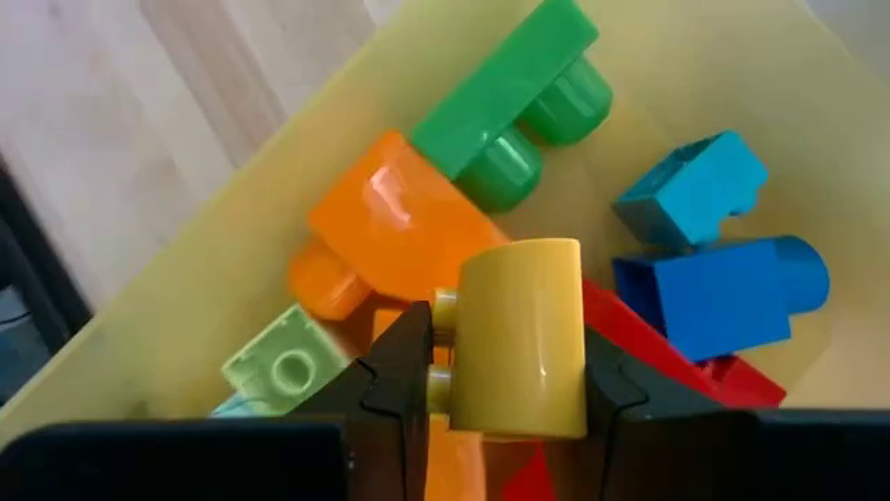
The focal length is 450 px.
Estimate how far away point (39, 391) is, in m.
0.162
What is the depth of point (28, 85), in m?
0.162
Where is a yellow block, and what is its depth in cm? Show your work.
Location: (522, 334)
Edge pixels: (518, 241), (518, 437)
Apparent size = 437 - 241 = 196 px
True size: about 3.1 cm
Distance from the camera = focal length * true size / apparent size = 450 * 3.1 / 196 = 7.1 cm
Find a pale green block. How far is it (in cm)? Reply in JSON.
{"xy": [285, 363], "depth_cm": 13.9}
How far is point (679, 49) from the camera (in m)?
0.166
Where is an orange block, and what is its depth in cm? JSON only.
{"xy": [383, 224], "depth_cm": 12.9}
